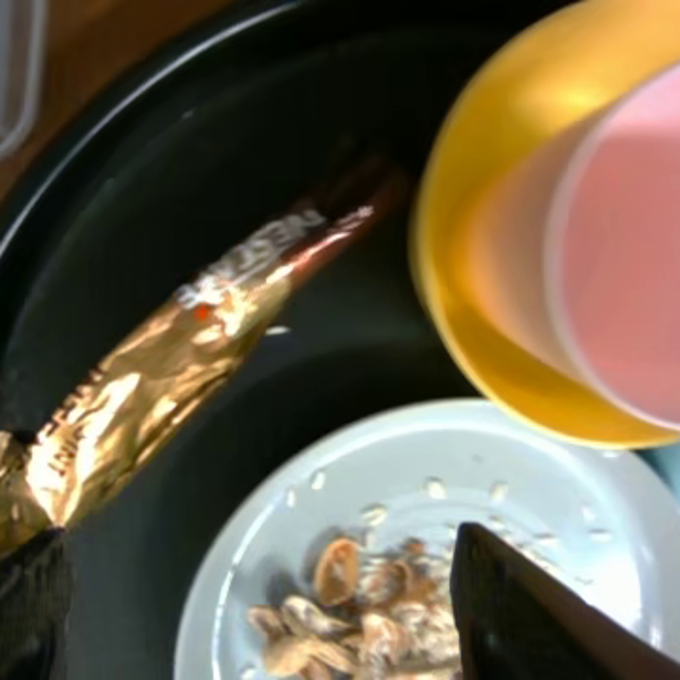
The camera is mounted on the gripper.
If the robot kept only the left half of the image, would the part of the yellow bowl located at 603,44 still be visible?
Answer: no
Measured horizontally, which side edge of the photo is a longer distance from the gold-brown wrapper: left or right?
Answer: right
